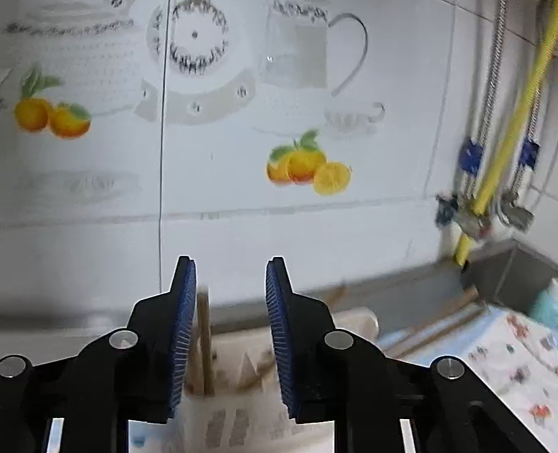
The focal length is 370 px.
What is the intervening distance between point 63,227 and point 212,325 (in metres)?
0.18

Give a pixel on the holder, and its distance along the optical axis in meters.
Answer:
(256,412), 0.286 meters

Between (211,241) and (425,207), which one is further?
(425,207)

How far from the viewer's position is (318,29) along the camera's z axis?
307mm

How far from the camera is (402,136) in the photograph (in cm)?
40.6

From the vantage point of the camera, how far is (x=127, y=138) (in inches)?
11.14

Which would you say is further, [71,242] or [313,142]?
[313,142]

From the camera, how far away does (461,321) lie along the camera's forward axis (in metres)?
0.59

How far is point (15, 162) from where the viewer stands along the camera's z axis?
249 mm

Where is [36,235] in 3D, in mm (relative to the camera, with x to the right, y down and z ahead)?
(-216, 15, 285)

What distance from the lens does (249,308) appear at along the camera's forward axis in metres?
0.41

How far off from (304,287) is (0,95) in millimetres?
377

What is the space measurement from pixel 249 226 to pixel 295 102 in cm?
13.0

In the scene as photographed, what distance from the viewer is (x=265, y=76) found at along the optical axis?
30.8 cm

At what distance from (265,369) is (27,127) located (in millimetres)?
306

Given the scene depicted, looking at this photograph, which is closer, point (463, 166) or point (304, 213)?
point (304, 213)

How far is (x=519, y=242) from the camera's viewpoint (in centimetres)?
63.3

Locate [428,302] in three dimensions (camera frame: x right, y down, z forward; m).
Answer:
(0.237, 0.125, 0.552)
